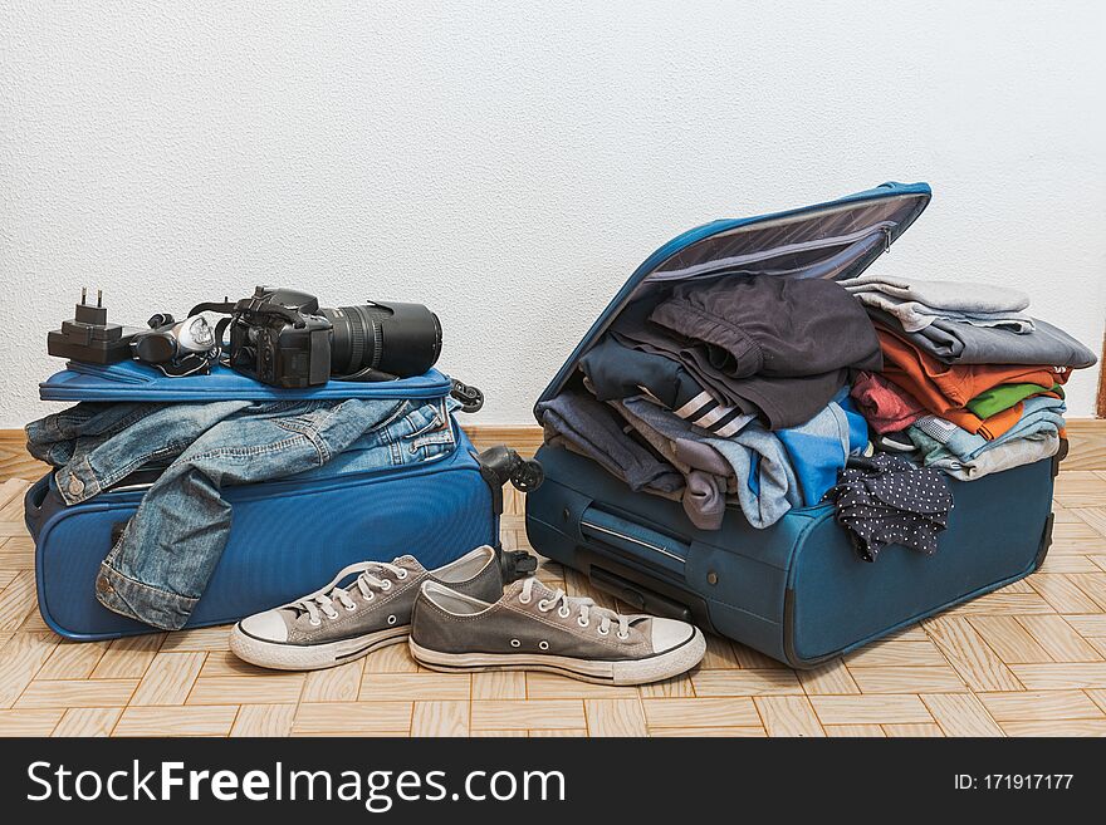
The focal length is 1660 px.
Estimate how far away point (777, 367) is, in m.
1.600
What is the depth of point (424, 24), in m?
2.080
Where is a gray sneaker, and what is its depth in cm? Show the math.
Location: (549, 636)
Edges: (411, 620), (705, 651)
Span in pixels = √((705 - 411)² + (651 - 620)²) = 296 px
Actual span ≈ 28.7 cm
Distance = focal length · actual span / span in pixels = 1660 · 28.7 / 296 = 161.0 cm
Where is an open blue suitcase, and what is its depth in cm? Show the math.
Location: (806, 545)
Edges: (651, 255), (870, 639)
Span in pixels = √((870 - 651)² + (639 - 255)²) = 442 px
Actual span ≈ 45.1 cm
Distance = focal length · actual span / span in pixels = 1660 · 45.1 / 442 = 169.4 cm
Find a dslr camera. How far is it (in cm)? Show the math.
Location: (326, 339)
Edges: (190, 314), (439, 344)
Span in pixels = √((439 - 190)² + (344 - 314)²) = 251 px
Actual span ≈ 25.9 cm
Distance = focal length · actual span / span in pixels = 1660 · 25.9 / 251 = 171.3 cm
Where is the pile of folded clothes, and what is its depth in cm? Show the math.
Location: (724, 394)
Edges: (546, 430), (880, 367)
Span in pixels = √((880 - 546)² + (430 - 367)²) = 340 px
Actual span ≈ 33.4 cm
Distance = focal length · actual span / span in pixels = 1660 · 33.4 / 340 = 163.1 cm
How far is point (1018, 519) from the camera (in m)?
1.798
